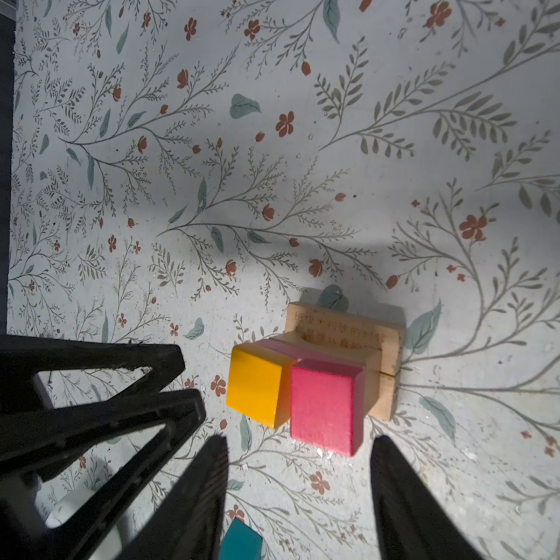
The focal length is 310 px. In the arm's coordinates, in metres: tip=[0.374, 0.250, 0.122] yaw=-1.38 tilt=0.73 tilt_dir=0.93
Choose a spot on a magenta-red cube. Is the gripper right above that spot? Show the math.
Magenta-red cube: pixel (324, 407)
Spot straight below the gripper: (343, 412)
Gap right in the picture ≈ -0.009 m
Gap up in the picture ≈ 0.001 m
Picture right, in the arm's axes = (cos(yaw), sin(yaw)) = (cos(-1.38), sin(-1.38)) = (0.190, -0.982)
Picture up, in the arm's axes = (-sin(yaw), cos(yaw)) = (0.982, 0.190)
Move = gap right · picture right + gap up · picture up = -0.009 · (0.190, -0.982) + 0.001 · (0.982, 0.190) = (-0.001, 0.009) m
New position = tip + move = (0.374, 0.250) + (-0.001, 0.009) = (0.373, 0.259) m
Length of the move = √((-0.001)² + 0.009²) = 0.009 m
Lined up (within 0.02 m)? 0.009 < 0.02, so yes
